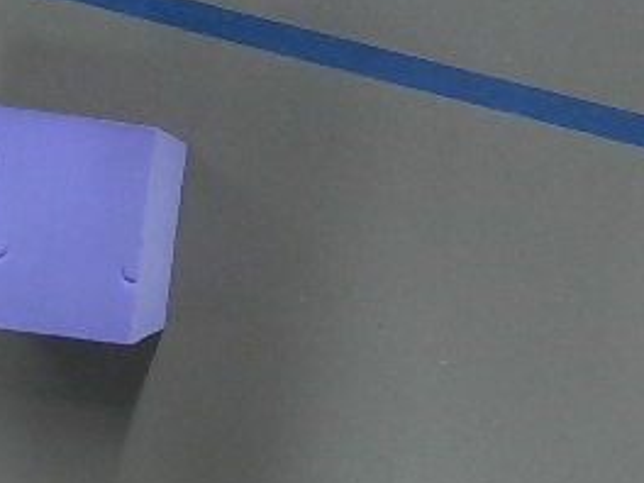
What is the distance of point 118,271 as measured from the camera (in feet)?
1.001

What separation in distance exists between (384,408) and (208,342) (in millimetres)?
61

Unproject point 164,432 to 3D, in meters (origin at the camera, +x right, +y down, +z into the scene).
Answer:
(-0.051, 0.062, 0.366)

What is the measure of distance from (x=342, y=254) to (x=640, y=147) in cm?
10.2

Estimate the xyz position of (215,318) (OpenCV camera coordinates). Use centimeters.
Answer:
(-3.4, 2.5, 36.5)

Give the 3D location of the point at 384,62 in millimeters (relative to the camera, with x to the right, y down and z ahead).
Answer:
(20, -58, 364)

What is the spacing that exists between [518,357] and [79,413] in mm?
143

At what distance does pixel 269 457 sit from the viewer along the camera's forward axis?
0.366 meters

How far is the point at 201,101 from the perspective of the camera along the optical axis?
14.36 inches

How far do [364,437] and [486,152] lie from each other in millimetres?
100

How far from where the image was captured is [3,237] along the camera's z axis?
30.5 centimetres

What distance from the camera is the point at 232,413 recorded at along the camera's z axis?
0.366 metres

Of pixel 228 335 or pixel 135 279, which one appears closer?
pixel 135 279

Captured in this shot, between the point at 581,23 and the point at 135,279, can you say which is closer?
the point at 135,279

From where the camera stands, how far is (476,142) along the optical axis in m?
0.364

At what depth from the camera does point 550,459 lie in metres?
0.365

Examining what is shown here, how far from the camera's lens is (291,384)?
1.199 ft

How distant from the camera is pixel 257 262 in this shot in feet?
1.198

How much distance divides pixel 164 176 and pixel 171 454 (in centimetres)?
9.6

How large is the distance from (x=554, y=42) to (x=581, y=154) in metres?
0.037
